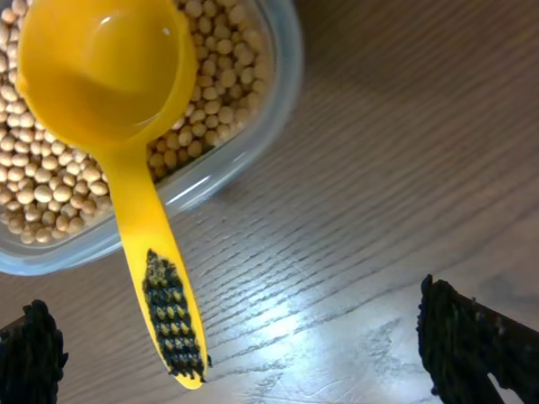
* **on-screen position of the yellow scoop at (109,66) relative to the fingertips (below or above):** above
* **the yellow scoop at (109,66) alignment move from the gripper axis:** 48 mm left, then 59 mm up
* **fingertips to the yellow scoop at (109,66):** 114 mm
